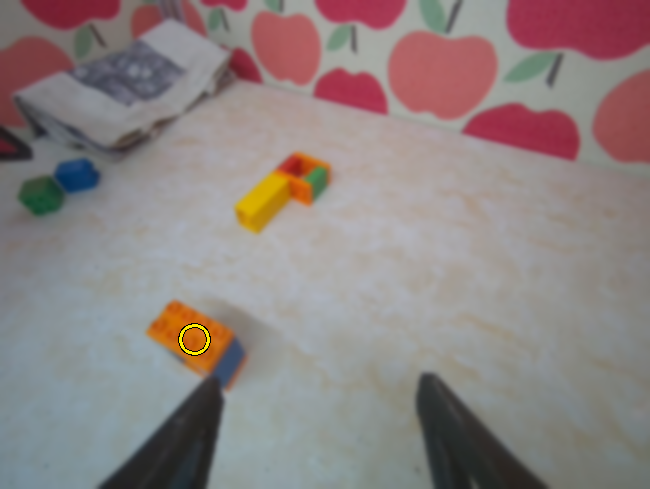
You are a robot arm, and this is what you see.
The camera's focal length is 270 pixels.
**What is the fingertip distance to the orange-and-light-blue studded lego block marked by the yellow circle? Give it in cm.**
15.6

